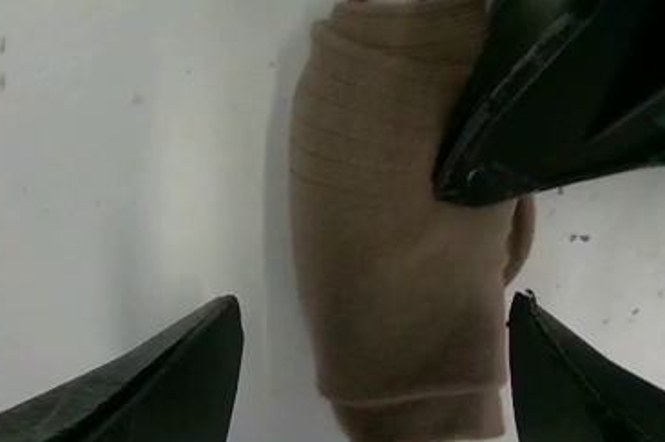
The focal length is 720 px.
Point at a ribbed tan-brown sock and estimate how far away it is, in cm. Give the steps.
Location: (404, 270)
Edge pixels: (377, 4), (446, 440)
Size in the image = sqrt((446 - 377)^2 + (440 - 4)^2) = 441 px
Real size: about 9.8 cm
Depth = focal length * real size / size in the image = 720 * 9.8 / 441 = 16.0 cm
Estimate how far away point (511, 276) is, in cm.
19.4
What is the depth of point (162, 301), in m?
0.177
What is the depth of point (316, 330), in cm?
15.8
